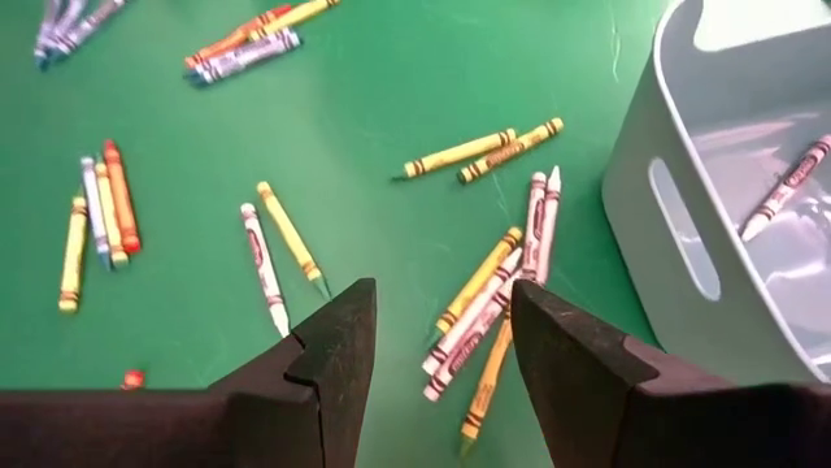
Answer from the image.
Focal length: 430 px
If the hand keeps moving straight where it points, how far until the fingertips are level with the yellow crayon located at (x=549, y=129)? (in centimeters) Around 19.4 centimeters
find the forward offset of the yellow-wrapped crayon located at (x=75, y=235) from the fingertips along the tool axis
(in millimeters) Around 166 millimeters
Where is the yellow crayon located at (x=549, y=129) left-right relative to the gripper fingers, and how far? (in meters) 0.080 meters to the right
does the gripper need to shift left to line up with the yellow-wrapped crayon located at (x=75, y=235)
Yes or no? Yes
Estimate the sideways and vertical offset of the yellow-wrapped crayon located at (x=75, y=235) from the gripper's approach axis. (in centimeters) 23.8 centimeters to the left, 4.6 centimeters down
